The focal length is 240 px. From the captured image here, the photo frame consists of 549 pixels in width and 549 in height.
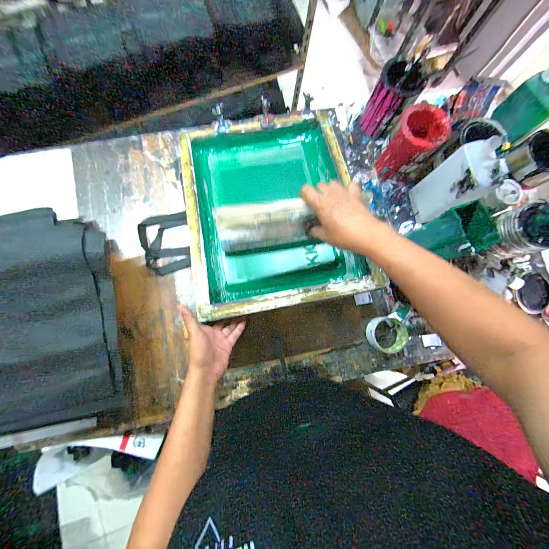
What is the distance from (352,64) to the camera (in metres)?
1.793

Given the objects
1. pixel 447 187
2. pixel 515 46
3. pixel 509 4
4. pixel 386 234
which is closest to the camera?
pixel 386 234

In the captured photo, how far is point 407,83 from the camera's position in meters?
0.595

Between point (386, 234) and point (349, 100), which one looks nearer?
point (386, 234)

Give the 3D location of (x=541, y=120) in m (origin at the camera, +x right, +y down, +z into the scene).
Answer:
(0.562, -0.324, 0.515)

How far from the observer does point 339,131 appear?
71.1 centimetres

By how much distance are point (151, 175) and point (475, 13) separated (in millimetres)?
1997

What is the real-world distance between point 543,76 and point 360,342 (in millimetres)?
675

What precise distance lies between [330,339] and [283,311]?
0.468ft

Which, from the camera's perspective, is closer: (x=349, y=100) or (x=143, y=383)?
(x=143, y=383)

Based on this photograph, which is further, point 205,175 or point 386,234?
point 205,175

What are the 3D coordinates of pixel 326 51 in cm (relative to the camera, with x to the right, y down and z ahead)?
(37.7, -161.0, 177.0)

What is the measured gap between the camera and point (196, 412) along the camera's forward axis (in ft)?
1.306

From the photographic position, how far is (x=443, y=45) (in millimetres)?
1533

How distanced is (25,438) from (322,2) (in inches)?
105.87

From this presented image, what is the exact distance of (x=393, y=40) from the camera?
4.949ft

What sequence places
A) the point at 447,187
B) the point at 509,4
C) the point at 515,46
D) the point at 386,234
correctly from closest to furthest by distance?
the point at 386,234 < the point at 447,187 < the point at 509,4 < the point at 515,46

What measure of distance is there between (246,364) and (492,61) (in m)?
2.318

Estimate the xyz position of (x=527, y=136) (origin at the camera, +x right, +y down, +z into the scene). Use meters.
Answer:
(0.558, -0.303, 0.540)

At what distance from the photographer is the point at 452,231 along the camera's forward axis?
49.1cm

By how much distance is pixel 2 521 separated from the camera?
48.8cm

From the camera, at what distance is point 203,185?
63.5 centimetres

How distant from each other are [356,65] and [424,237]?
1921 mm
